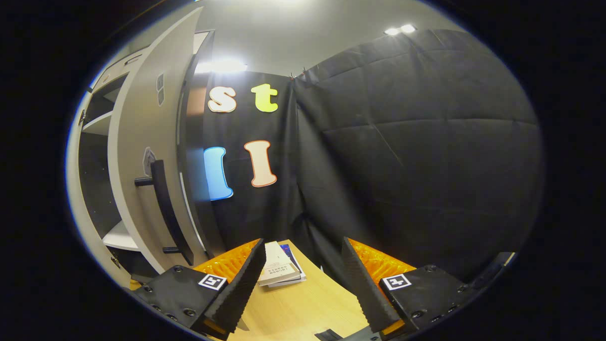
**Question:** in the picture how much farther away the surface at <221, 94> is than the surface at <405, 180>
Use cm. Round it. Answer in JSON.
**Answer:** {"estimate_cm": 28}

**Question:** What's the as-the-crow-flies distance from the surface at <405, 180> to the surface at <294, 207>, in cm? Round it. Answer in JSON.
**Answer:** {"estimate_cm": 72}

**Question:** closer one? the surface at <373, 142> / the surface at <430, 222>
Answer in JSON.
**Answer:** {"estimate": "surface at <430, 222>"}

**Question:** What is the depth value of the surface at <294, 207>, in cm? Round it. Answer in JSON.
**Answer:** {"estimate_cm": 104}

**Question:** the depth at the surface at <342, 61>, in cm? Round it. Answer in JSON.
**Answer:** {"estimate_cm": 71}

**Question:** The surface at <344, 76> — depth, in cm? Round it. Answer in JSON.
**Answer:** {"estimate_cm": 71}

